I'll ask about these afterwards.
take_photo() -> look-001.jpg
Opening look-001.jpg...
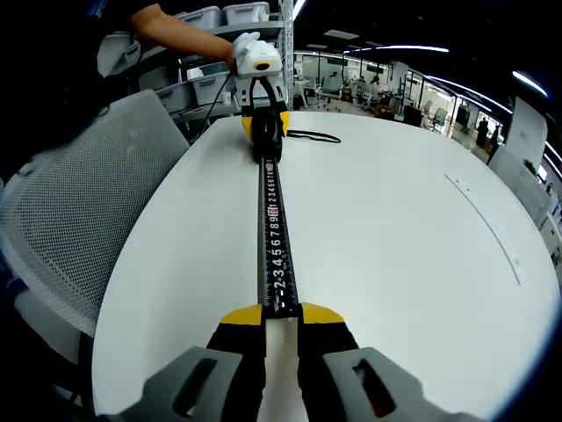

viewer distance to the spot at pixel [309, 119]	50.8 cm
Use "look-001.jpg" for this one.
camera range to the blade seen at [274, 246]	15.9 cm
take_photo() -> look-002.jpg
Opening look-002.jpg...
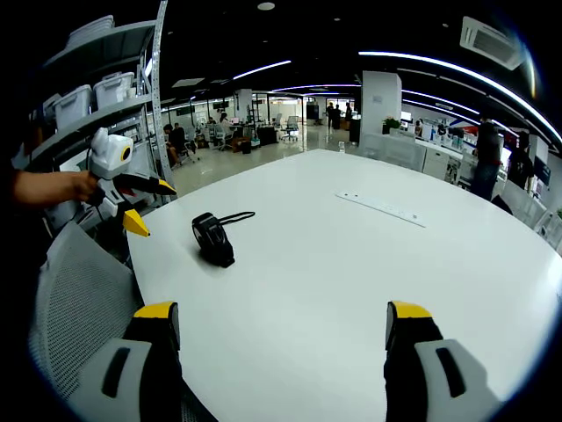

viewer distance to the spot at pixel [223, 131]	458.9 cm
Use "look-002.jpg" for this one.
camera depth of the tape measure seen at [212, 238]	31.0 cm
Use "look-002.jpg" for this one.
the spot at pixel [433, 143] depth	330.1 cm
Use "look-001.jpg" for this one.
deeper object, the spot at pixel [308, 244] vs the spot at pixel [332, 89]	The spot at pixel [332, 89]
